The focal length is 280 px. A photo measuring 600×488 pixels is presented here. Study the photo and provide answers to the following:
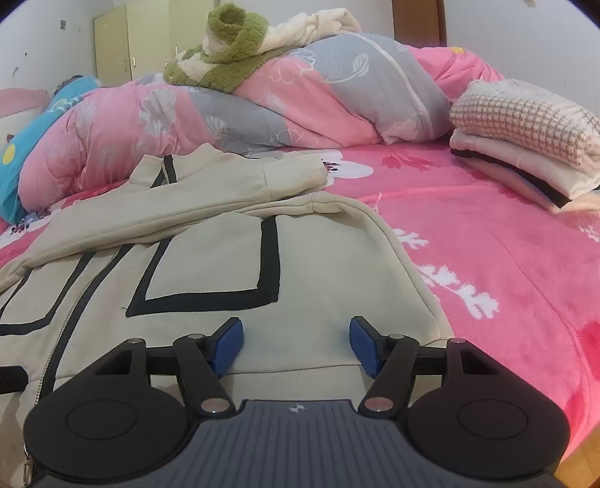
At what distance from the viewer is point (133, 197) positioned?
1.159ft

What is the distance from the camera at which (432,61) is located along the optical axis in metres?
0.48

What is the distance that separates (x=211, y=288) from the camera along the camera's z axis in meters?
0.19

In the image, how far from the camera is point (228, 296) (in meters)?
0.18

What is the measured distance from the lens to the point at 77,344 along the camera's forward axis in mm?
136

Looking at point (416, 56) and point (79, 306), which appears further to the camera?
point (416, 56)

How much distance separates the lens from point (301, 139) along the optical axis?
506 millimetres

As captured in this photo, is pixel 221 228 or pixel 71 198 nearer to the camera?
pixel 221 228

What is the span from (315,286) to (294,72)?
44.1cm

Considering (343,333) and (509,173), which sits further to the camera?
(509,173)

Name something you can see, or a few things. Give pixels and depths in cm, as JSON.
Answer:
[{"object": "green plush", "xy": [228, 45], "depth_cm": 39.2}, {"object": "cream zip jacket", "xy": [210, 270], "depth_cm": 20.3}]

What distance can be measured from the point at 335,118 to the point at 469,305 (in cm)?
45.0

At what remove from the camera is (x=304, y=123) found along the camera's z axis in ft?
1.60

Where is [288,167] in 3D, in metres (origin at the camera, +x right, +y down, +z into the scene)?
(-0.012, -0.122, 0.370)

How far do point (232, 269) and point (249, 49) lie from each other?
1.411 feet

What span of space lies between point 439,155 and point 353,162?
0.21 meters

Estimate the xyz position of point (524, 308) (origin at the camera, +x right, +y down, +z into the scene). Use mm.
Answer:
(164, 37, 151)

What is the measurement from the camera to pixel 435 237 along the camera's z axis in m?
0.23
